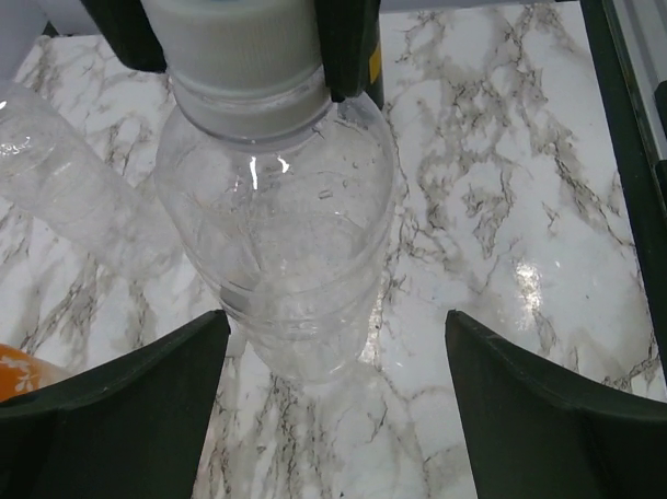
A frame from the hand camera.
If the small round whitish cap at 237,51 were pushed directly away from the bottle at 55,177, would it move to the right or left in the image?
Right.

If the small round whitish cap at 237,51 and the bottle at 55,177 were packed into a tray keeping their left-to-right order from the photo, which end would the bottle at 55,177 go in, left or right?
Left.

